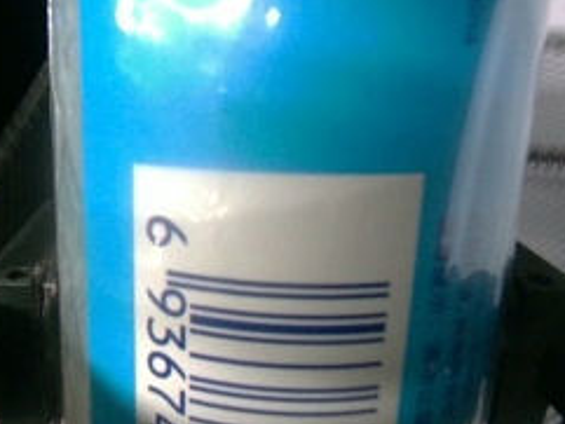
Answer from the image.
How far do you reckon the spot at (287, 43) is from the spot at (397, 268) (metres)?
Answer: 0.027 metres.
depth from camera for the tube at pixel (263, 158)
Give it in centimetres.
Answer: 5.2 centimetres.
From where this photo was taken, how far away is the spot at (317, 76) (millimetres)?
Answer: 51 millimetres.
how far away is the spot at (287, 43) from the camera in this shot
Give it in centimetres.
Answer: 5.0 centimetres.
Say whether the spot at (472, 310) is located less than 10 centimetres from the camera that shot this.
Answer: Yes.
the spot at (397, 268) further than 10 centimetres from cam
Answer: No.
